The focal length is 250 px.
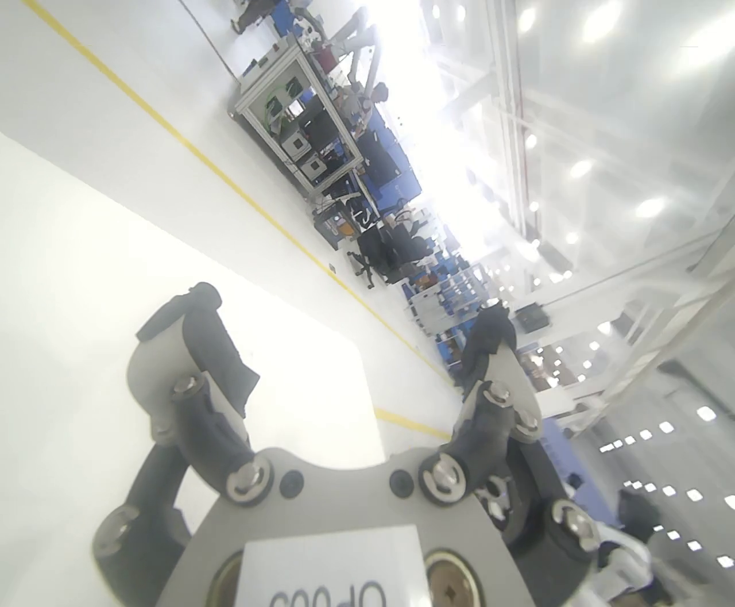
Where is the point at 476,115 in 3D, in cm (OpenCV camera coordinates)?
(272.2, -412.1, 567.9)

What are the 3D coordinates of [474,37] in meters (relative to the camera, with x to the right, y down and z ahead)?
(2.334, -5.078, 4.938)

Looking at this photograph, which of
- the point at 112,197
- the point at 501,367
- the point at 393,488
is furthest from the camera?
the point at 112,197

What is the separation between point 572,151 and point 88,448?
6.709 metres

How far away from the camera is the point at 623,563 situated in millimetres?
1366

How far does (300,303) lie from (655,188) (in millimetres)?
5429

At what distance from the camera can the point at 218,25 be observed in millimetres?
3339

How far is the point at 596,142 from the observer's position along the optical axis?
427.6 centimetres

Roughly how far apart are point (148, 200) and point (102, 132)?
1.231ft

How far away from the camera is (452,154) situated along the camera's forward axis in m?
5.857

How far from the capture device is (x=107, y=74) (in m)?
1.467

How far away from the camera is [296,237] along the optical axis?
258.9 cm

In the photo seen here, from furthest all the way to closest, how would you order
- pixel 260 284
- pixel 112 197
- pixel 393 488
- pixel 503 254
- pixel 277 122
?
pixel 503 254, pixel 277 122, pixel 260 284, pixel 112 197, pixel 393 488

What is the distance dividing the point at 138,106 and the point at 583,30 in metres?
5.724

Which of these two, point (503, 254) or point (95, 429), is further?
point (503, 254)

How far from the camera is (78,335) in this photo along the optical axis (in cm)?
28.7

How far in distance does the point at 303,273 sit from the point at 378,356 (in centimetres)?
134.4

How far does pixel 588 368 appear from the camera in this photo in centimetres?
573.7

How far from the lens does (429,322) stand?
19.317 ft

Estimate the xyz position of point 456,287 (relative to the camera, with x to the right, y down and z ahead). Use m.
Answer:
(2.367, -0.329, 5.891)

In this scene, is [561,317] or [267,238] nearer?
[267,238]

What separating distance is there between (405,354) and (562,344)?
4.796 meters

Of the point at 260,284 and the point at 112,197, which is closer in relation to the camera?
the point at 112,197
